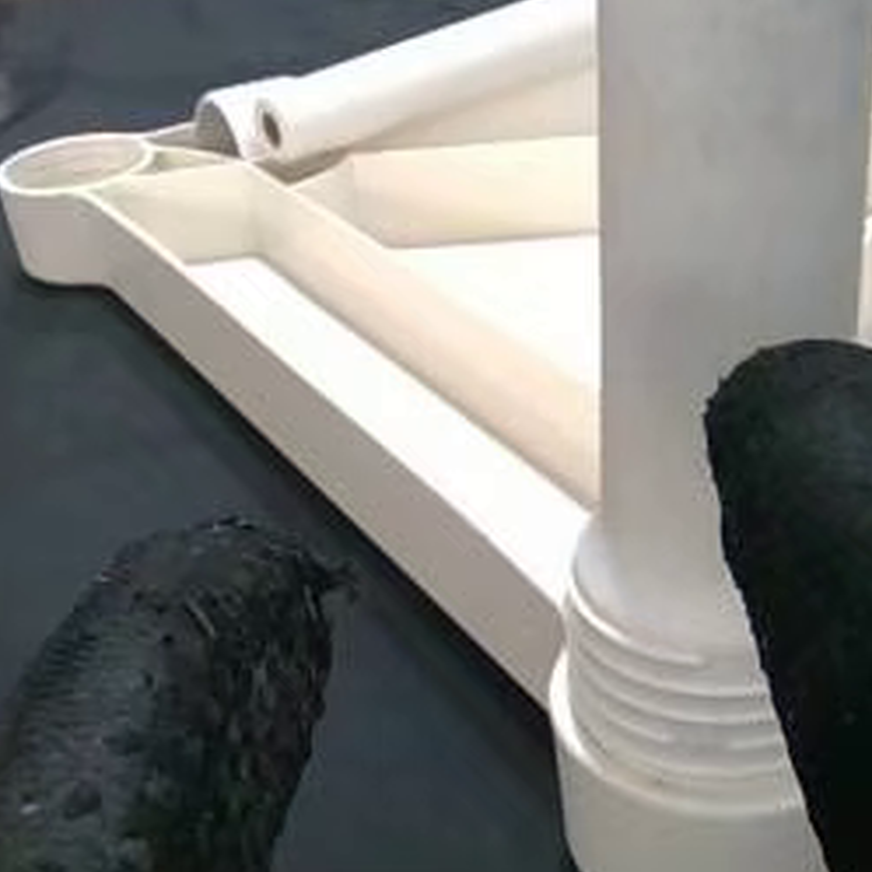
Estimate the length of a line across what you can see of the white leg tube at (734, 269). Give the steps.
Real size: about 3.4 cm
Opposite edges: (603, 263), (858, 275)
Size in pixels = sqrt((858 - 603)^2 + (275 - 263)^2) = 255 px
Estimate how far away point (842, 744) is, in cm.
8.0
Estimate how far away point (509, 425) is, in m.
0.363
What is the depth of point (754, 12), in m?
0.167
